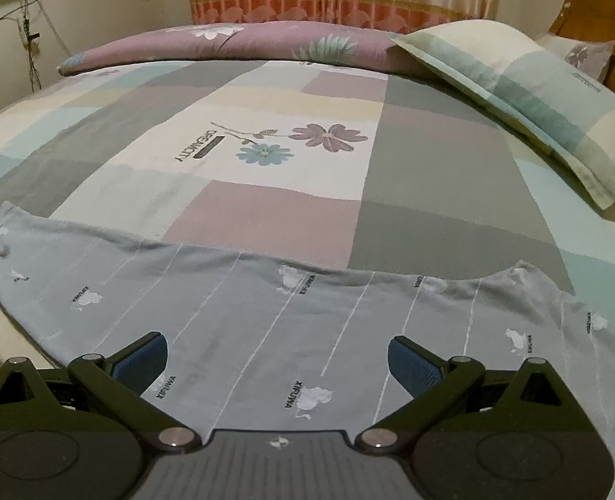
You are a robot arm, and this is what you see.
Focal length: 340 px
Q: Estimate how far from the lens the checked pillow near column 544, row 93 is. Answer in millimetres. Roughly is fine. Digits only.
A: 486
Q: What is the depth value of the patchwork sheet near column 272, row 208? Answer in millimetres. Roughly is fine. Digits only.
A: 342
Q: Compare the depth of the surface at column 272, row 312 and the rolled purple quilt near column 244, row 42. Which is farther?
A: rolled purple quilt near column 244, row 42
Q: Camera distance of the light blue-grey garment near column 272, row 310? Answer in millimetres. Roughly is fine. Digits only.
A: 240
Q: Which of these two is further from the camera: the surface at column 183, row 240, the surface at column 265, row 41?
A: surface at column 265, row 41
